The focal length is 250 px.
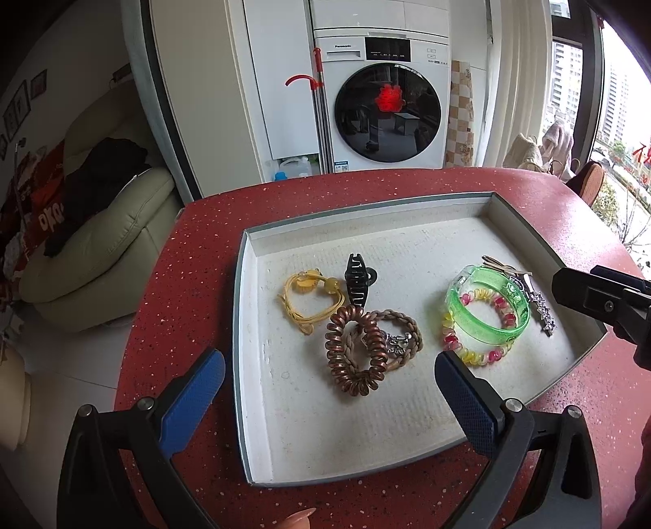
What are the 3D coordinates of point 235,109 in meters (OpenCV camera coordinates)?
(-0.297, -0.542, 0.631)

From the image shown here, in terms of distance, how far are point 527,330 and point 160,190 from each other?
99.4 cm

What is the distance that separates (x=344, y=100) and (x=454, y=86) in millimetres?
569

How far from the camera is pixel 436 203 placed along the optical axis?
0.24 m

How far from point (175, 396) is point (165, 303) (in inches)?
7.85

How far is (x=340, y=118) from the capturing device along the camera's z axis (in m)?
0.92

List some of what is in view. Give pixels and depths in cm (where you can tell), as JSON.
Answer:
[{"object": "yellow hair tie", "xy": [303, 303]}, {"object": "braided bracelet", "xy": [407, 321]}, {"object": "shallow white-lined tray", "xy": [260, 407], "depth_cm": 14.9}, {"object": "brown coil tie", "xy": [351, 378]}, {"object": "washing machine", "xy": [382, 101], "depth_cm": 86.8}, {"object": "red-handled mop", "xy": [320, 118], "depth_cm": 77.6}]

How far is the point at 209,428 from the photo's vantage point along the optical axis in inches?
5.66

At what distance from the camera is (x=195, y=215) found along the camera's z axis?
1.095 feet

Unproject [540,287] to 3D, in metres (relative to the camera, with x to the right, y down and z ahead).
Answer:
(0.210, 0.009, 0.184)

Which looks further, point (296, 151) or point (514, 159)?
point (296, 151)

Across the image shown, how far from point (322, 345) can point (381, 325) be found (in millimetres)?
47

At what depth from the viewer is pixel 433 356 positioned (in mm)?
161

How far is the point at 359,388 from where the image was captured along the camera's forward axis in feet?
0.47

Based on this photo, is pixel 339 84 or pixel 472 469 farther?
pixel 339 84

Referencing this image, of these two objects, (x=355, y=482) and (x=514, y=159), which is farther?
(x=514, y=159)

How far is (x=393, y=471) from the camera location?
0.12 m

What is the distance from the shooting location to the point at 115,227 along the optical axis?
53.1cm
